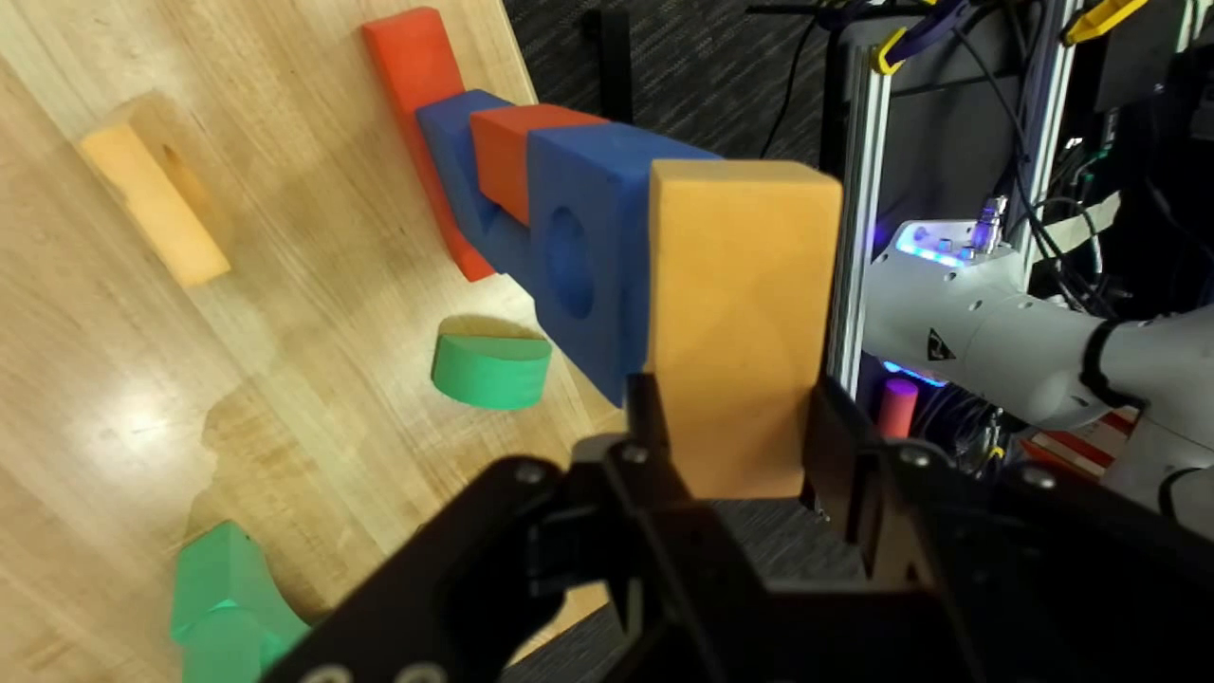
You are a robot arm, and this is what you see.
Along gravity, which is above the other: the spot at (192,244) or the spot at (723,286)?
The spot at (723,286).
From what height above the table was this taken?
17in.
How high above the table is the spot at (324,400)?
0in.
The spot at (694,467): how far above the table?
13in.
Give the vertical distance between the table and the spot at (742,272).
13in.
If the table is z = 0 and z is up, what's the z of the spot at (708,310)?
13in.
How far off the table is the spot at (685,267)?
12in.
